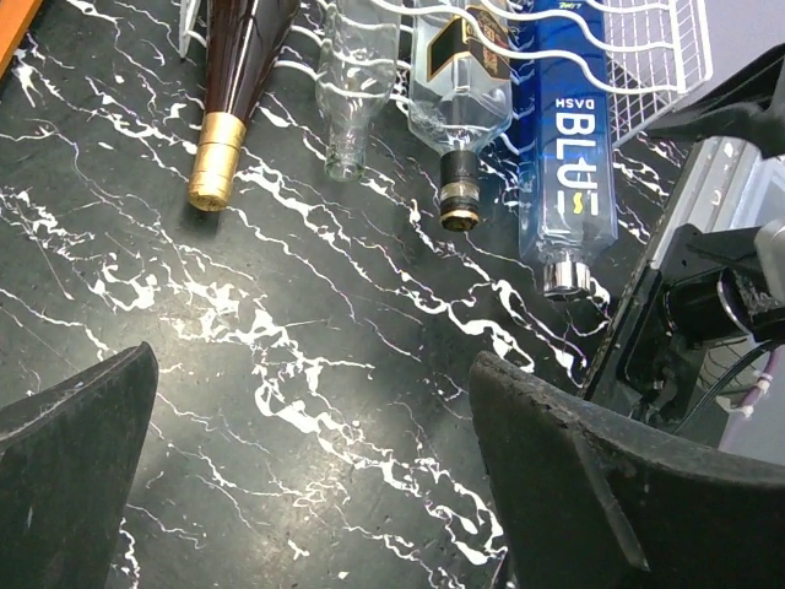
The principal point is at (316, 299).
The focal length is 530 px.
<question>What is the position of the dark wine bottle expressed in the camera frame? Axes: x right, y down, z forward. Answer in centimeters.</question>
<answer>(-4.9, -19.3, 37.9)</answer>
